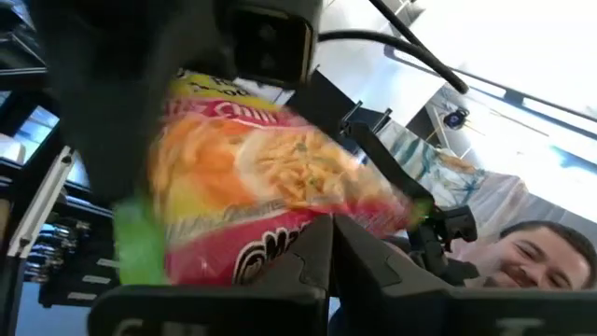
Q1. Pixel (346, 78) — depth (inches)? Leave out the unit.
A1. 125.1

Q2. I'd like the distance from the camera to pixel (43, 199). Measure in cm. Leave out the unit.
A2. 40.3

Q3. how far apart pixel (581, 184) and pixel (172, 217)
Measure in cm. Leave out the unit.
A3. 299.6

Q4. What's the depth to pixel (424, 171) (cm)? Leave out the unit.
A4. 236.0

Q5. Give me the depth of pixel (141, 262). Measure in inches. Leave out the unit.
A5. 3.7

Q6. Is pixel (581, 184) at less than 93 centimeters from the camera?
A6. No.

